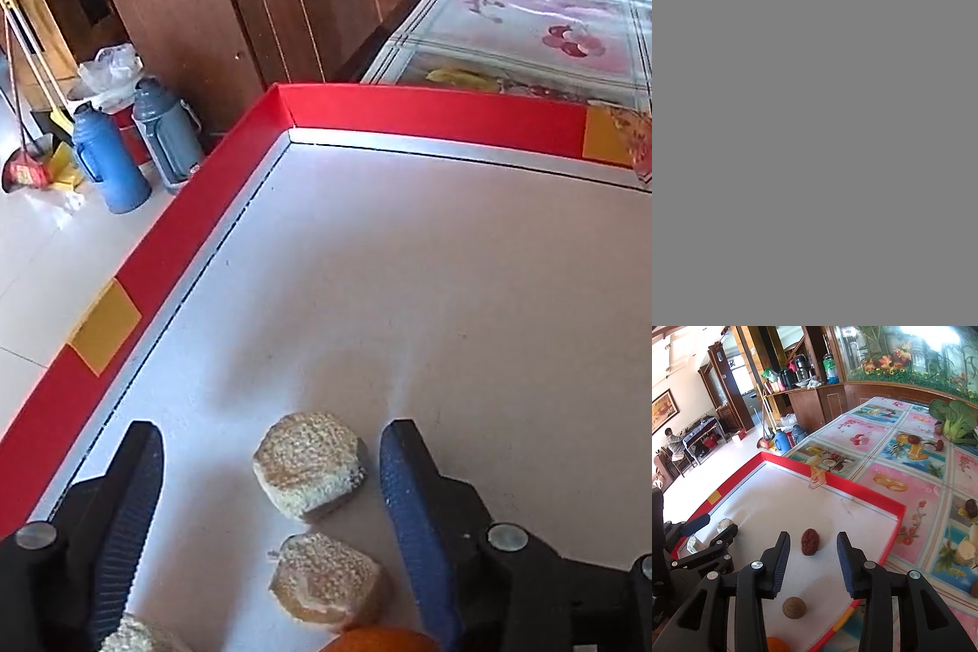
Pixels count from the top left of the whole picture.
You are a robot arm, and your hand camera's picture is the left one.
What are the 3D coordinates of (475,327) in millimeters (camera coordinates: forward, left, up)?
(152, -44, -1)

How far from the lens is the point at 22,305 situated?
1.419 metres

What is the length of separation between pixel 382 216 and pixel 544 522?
116mm

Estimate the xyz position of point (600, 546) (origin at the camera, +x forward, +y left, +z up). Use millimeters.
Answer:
(108, -66, -52)

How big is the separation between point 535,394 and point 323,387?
2.30 inches

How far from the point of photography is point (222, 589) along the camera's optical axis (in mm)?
118

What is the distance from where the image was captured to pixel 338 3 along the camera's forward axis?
1251 mm

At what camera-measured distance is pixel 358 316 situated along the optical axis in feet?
0.528

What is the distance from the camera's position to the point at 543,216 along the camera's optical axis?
17.4 cm

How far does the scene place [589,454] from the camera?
12.3cm

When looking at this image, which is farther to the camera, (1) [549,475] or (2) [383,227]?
(2) [383,227]

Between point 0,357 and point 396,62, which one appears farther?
point 0,357

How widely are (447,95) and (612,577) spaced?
0.558 ft

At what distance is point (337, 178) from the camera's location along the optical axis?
0.201 m

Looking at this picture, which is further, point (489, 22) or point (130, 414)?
point (489, 22)

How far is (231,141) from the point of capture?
0.190 m

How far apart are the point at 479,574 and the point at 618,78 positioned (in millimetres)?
275
